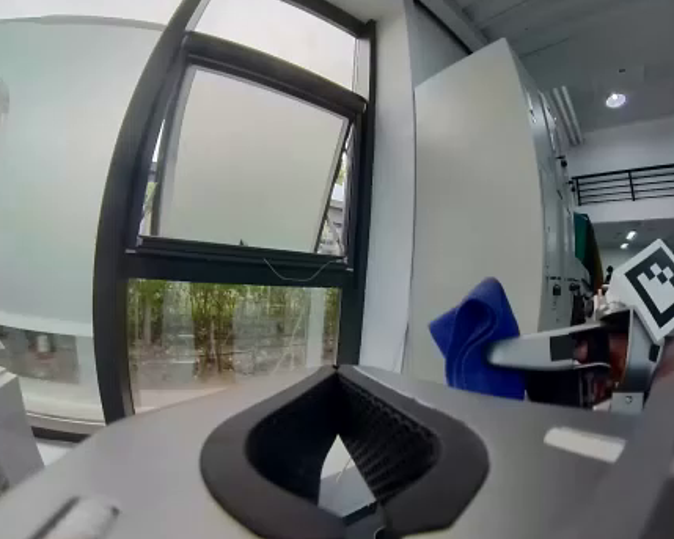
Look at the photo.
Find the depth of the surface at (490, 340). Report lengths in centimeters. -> Depth: 18.8 centimeters.
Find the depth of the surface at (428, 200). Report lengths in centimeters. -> Depth: 77.3 centimeters.
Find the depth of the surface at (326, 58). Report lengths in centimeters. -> Depth: 102.4 centimeters.
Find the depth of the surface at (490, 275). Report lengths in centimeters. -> Depth: 57.9 centimeters.
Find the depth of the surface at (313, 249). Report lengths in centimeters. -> Depth: 125.0 centimeters.
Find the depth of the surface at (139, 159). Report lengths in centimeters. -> Depth: 56.4 centimeters.
